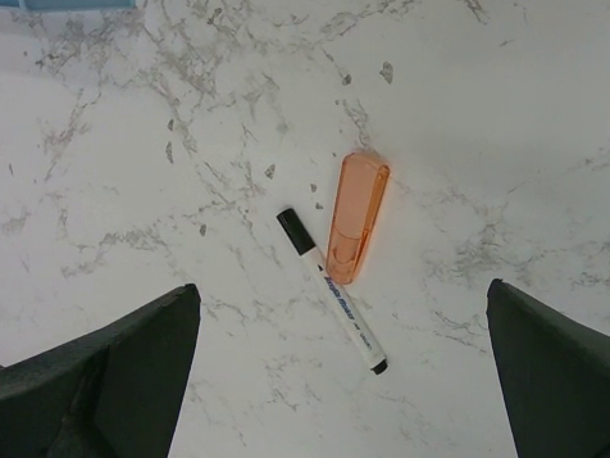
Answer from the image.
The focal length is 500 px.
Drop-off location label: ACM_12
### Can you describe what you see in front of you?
I see a pale, marbled surface with a translucent orange object and a white marker with a black cap lying close together near the middle. Part of a light blue object shows at the top left corner. Two dark gripper fingers reach in from the lower left and lower right.

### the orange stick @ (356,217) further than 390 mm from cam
No.

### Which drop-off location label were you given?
The drop-off location label is ACM_12.

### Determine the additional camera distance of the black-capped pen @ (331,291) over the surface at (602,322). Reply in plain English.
by 81 mm

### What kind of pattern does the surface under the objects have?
It has a marble-like pattern of grey veins and flecks on a pale background.

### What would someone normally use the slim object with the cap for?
It looks like a marker, which is normally used for writing or drawing.

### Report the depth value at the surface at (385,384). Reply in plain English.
Depth: 336 mm.

